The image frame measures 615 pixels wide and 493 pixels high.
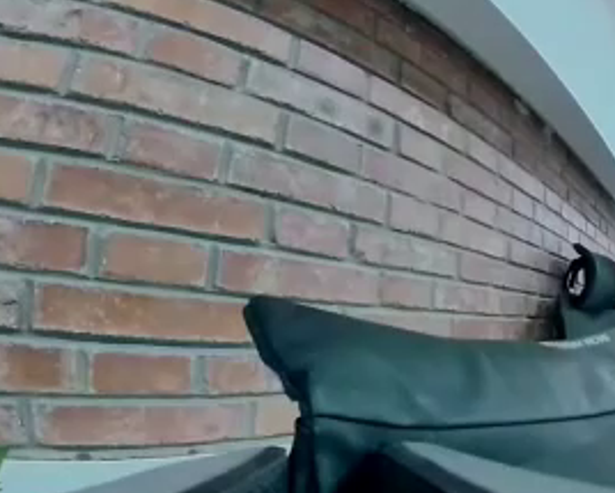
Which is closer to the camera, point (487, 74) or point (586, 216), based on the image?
point (487, 74)

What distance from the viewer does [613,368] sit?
0.152 metres

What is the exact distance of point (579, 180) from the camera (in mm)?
924

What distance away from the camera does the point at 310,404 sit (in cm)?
9.9

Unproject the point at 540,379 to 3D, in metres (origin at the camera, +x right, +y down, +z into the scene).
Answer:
(0.109, 0.061, 0.133)

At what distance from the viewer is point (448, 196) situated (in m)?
0.572

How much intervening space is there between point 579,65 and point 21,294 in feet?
3.518

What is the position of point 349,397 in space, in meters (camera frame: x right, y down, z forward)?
(0.013, 0.048, 0.103)

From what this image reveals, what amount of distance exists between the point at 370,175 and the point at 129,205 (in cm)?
31.3

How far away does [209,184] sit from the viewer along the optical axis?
1.225 feet

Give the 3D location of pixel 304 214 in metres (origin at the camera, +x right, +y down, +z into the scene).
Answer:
(-0.005, -0.040, 0.430)

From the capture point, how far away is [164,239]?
0.348 meters

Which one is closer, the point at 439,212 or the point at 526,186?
the point at 439,212

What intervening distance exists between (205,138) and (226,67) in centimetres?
9.3

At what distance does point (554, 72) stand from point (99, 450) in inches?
36.15

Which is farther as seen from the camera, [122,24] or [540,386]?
[122,24]

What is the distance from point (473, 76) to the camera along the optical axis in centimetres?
62.6

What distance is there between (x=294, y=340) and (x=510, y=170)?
75.6 cm

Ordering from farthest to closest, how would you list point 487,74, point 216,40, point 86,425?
1. point 487,74
2. point 216,40
3. point 86,425

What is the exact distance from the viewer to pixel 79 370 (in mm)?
298

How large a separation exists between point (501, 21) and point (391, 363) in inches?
24.30

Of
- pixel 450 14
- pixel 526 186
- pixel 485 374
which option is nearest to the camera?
pixel 485 374

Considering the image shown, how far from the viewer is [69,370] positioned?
0.293m
